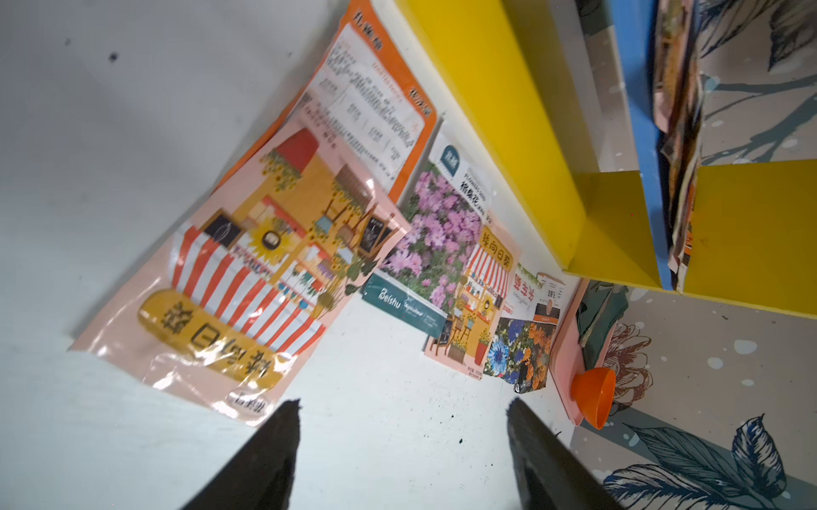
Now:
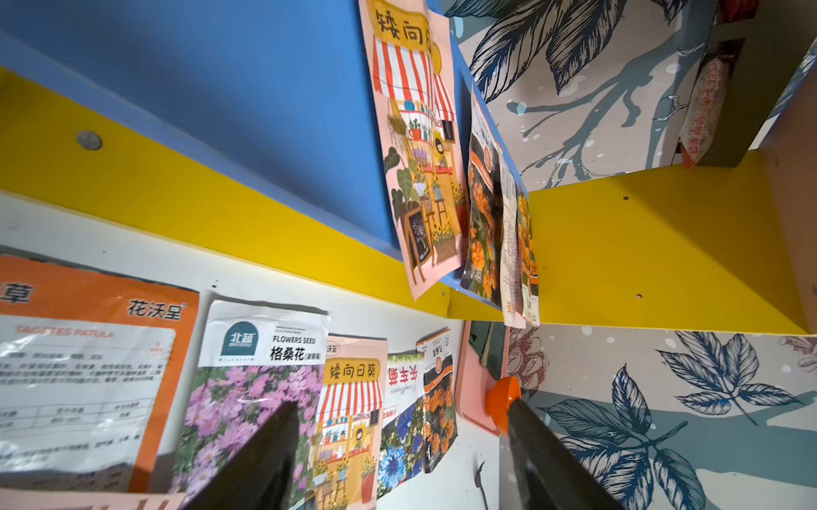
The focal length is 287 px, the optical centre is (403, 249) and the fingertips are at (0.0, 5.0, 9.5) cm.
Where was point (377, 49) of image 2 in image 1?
out of view
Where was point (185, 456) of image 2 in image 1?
[409, 211]
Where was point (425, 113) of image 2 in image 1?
out of view
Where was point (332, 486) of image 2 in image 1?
[462, 326]
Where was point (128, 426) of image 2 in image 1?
[392, 167]
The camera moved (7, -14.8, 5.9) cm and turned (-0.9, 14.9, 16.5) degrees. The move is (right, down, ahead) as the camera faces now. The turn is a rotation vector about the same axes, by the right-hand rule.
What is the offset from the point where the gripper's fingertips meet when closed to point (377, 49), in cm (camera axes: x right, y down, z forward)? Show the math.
Match in image 1: out of view, so can't triangulate
Estimated depth: about 14.5 cm
Right of the camera: about -1.3 cm
Down from the camera: about -9.4 cm
Offset = (right, down, depth) - fingertips = (-1.3, -9.4, 14.5) - (0.0, 5.0, 9.5) = (-1.3, -14.4, 5.0) cm
Between the fingers? no
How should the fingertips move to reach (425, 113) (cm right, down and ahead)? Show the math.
Match in image 1: out of view, so can't triangulate
Estimated depth: about 17.0 cm
Right of the camera: about 1.3 cm
Down from the camera: about -7.5 cm
Offset = (right, down, depth) - fingertips = (1.3, -7.5, 17.0) - (0.0, 5.0, 9.5) = (1.3, -12.5, 7.5) cm
Between the fingers? no
